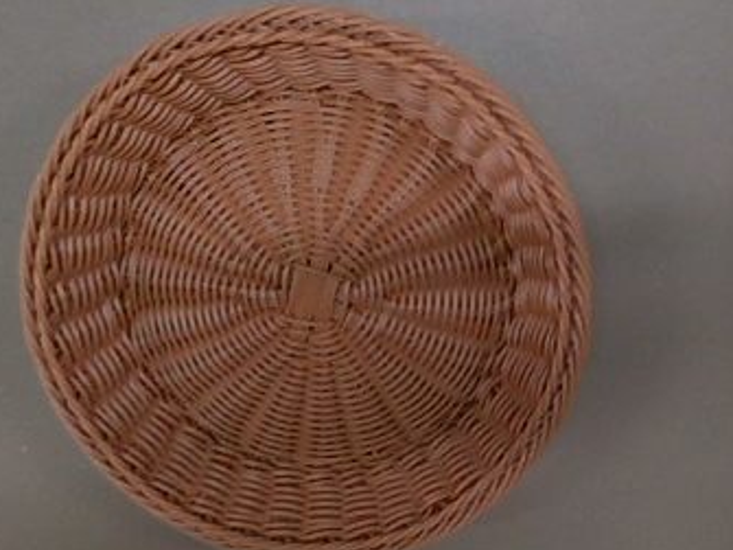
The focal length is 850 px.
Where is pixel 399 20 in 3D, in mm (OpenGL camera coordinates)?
(18, 132, -461)

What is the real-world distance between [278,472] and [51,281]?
0.164 m

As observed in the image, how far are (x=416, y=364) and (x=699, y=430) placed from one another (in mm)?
178

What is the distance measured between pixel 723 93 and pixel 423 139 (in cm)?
16.5

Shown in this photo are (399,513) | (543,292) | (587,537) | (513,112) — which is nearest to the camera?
(513,112)

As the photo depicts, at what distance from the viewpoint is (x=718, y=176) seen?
1.519 ft

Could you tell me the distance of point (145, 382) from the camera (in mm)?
497

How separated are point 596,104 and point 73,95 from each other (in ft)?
0.926

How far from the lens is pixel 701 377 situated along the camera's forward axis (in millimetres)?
487

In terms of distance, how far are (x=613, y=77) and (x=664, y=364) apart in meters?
0.167

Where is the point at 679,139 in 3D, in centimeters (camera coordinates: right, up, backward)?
(17.2, 7.4, -46.1)

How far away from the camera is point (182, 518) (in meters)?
0.470

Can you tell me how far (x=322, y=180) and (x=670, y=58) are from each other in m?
0.197

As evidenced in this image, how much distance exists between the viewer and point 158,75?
0.425 metres

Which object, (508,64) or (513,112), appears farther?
(508,64)

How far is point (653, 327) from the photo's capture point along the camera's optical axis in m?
0.483

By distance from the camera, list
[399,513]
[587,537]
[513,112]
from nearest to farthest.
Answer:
[513,112] < [399,513] < [587,537]

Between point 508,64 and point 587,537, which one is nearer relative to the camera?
point 508,64

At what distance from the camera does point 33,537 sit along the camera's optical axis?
0.543 meters

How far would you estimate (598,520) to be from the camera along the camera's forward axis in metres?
0.510

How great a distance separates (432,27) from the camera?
1.510ft

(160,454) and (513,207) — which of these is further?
(160,454)

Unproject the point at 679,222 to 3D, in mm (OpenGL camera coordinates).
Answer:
(177, 30, -470)
